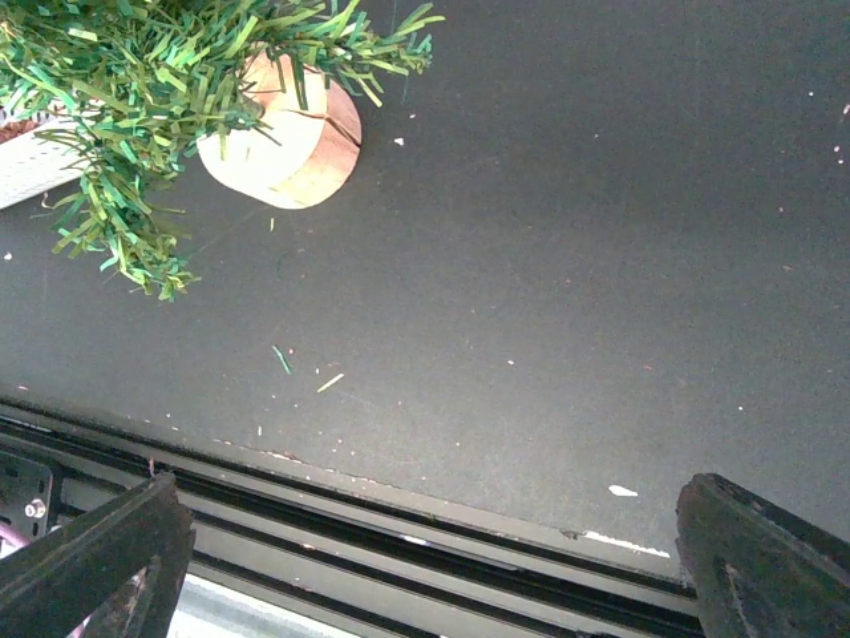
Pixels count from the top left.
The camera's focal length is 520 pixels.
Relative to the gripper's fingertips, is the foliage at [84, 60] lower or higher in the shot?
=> Higher.
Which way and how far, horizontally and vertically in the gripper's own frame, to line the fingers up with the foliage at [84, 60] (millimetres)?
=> Left by 113 millimetres, then up by 75 millimetres.
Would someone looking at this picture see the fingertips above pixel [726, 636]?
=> Yes.
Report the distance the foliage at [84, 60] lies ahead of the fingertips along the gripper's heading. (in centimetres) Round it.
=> Approx. 11 centimetres.
